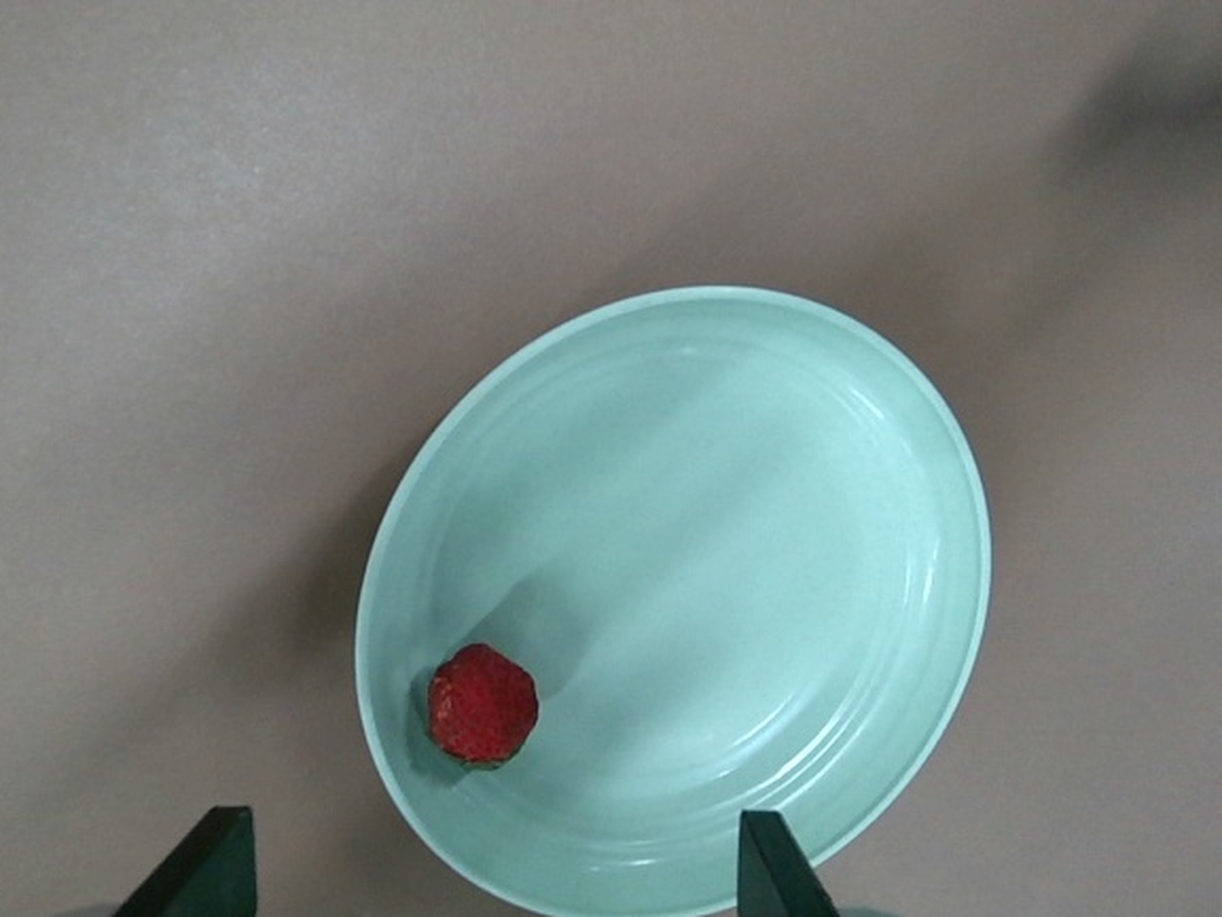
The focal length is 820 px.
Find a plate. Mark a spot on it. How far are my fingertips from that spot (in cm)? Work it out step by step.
Where the fingertips would meet: pixel (499, 827), depth ≈ 16.4 cm
Plate: pixel (706, 507), depth ≈ 25.2 cm
Ahead = object depth − fingertip depth = 25.2 − 16.4 = 8.8 cm
Right of the fingertips ≈ 5.8 cm
Down from the fingertips ≈ -6.5 cm
Total distance = √(ahead² + right² + down²) = √(8.8² + 5.8² + (-6.5)²) = 12.4 cm
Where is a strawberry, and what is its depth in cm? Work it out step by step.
Position in the image: (481, 697)
Edge pixels: (435, 677), (526, 738)
Apparent span = √((526 − 435)² + (738 − 677)²) = 110 px
True span ≈ 3.1 cm
Distance = focal length × true span ÷ apparent span = 820 × 3.1 ÷ 110 = 23.1 cm
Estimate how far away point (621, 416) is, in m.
0.237
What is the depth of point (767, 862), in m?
0.128
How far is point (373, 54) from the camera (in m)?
0.203
